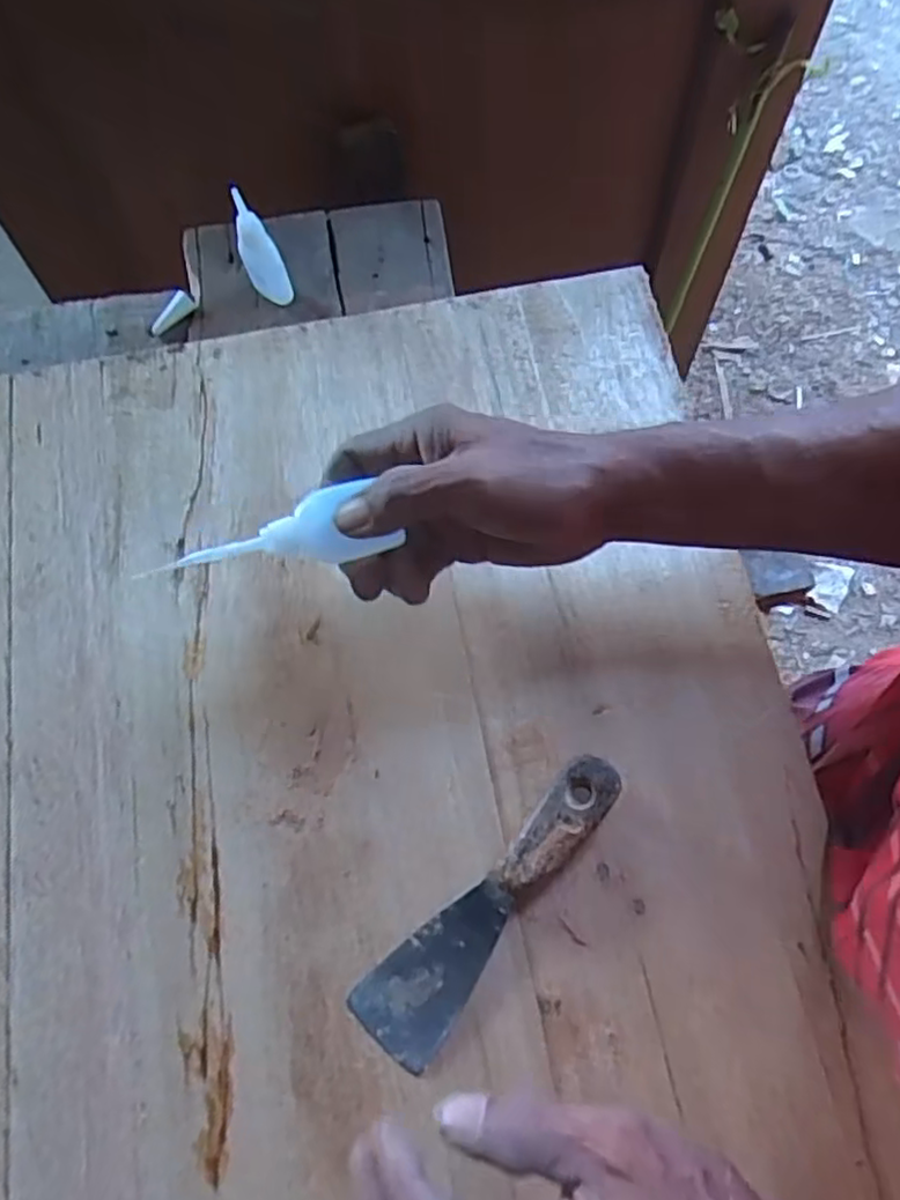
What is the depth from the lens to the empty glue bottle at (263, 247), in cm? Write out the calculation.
Edge pixels: (231, 187), (285, 306)
Real span parallel to the image plane: about 8.6 cm
Apparent span = sqrt((285 - 231)^2 + (306 - 187)^2) = 131 px
Focal length: about 770 px
Depth = focal length * real span / apparent span = 770 * 8.6 / 131 = 50.5 cm
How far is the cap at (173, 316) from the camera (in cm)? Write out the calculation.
Edge pixels: (186, 292), (153, 337)
Real span parallel to the image plane: about 3.9 cm
Apparent span = sqrt((186 - 153)^2 + (337 - 292)^2) = 56 px
Depth = focal length * real span / apparent span = 770 * 3.9 / 56 = 53.6 cm
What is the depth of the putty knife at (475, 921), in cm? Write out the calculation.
Edge pixels: (596, 756), (385, 1054)
Real span parallel to the image plane: about 17.4 cm
Apparent span = sqrt((596 - 385)^2 + (1054 - 756)^2) = 365 px
Depth = focal length * real span / apparent span = 770 * 17.4 / 365 = 36.7 cm
